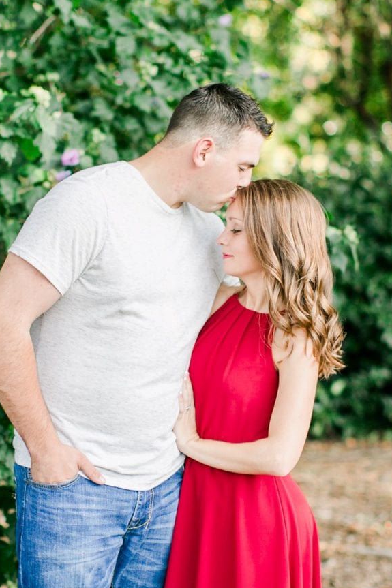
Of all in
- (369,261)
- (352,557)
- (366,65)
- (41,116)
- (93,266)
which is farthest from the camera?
(366,65)

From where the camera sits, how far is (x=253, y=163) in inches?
101

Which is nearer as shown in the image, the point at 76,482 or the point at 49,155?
the point at 76,482

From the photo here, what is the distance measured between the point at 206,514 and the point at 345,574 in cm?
264

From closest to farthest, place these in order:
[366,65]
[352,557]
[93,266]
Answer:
[93,266], [352,557], [366,65]

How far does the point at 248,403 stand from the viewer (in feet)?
8.47

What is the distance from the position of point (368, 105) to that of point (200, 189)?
11.4 metres

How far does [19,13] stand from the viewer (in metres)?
3.54

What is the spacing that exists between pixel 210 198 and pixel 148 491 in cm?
70

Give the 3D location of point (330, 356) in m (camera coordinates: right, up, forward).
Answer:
(0.32, -0.15, 2.59)

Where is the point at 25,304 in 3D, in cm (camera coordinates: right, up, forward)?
(-36, -2, 227)

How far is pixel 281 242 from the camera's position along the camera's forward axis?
2561 mm

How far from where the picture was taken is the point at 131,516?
8.19 ft

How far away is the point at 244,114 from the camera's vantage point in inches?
99.9

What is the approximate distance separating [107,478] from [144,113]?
67.9 inches

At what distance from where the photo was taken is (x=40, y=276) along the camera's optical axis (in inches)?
89.8

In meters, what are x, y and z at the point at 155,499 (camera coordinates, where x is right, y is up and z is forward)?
(-0.10, -0.49, 2.55)

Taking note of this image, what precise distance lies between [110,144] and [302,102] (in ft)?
35.8

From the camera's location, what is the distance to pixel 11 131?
3.21 m

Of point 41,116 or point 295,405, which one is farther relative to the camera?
point 41,116

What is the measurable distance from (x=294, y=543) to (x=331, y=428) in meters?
5.88

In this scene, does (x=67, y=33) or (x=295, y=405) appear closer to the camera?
(x=295, y=405)

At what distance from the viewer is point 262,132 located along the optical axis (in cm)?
261
